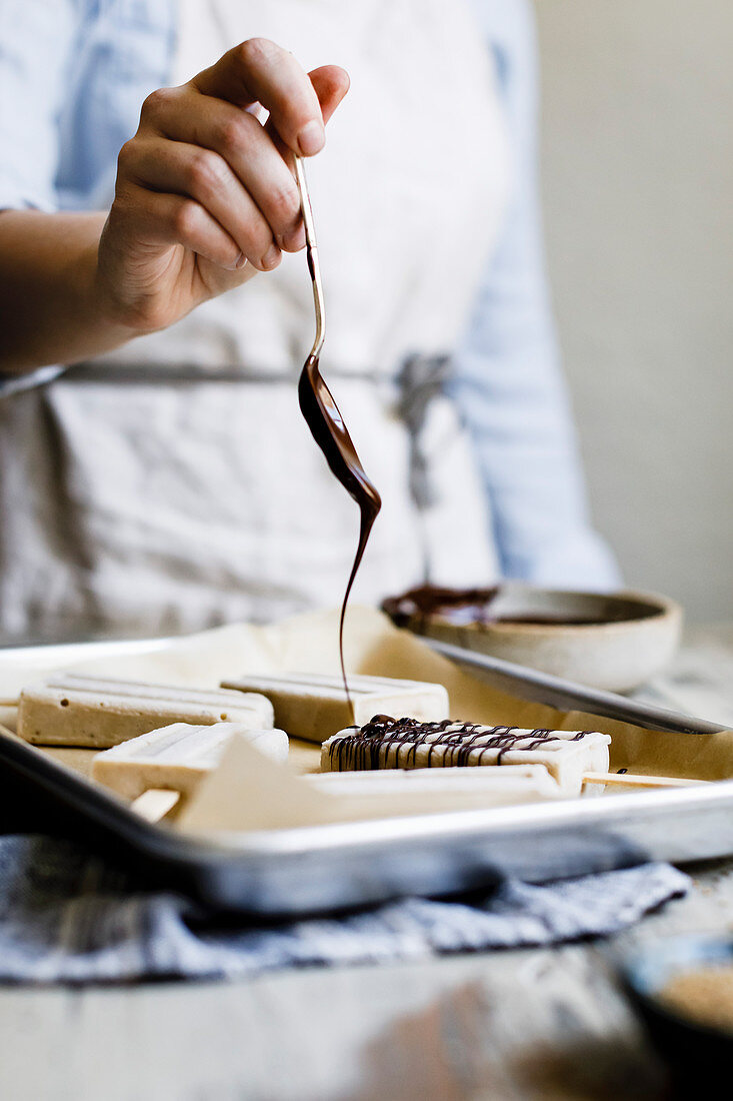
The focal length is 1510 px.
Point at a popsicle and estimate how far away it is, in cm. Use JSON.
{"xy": [466, 748], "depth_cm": 47.5}
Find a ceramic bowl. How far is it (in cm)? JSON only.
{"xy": [554, 630], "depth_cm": 61.5}
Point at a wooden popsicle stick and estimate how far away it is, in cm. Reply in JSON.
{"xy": [638, 780], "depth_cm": 45.5}
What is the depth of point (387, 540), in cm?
77.7
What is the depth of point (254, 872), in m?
0.370
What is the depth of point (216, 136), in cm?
48.5
